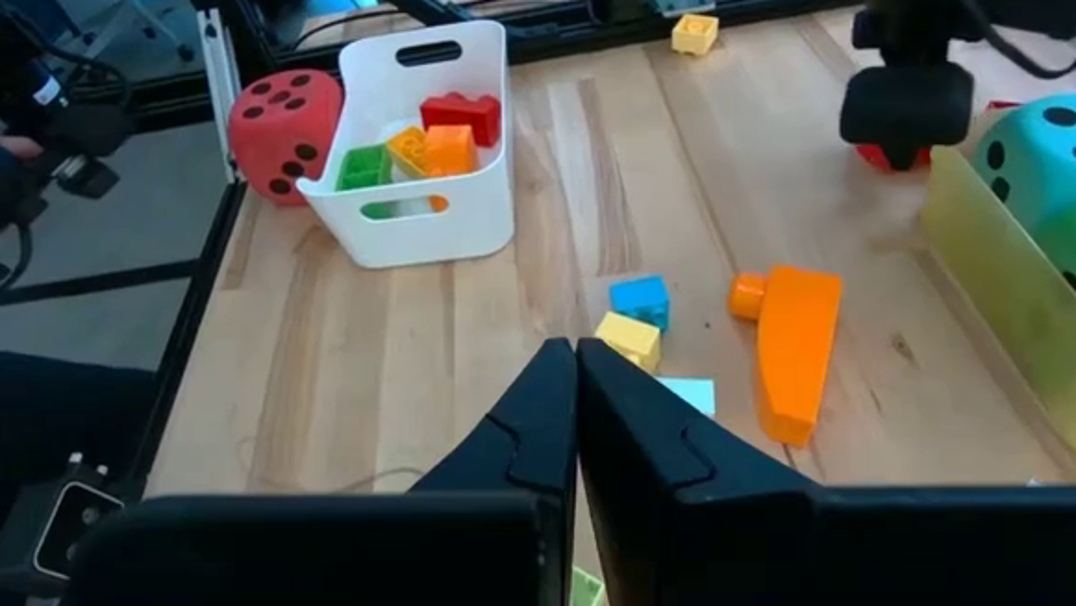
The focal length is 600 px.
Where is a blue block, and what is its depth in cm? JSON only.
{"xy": [638, 297], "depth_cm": 34.9}
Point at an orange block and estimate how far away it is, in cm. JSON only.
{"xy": [791, 301], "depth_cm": 33.1}
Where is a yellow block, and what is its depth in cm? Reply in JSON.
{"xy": [697, 30], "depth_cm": 54.1}
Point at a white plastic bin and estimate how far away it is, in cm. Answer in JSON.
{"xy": [425, 236], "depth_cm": 41.1}
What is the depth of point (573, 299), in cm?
39.5
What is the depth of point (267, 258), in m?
0.462
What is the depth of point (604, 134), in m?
0.500
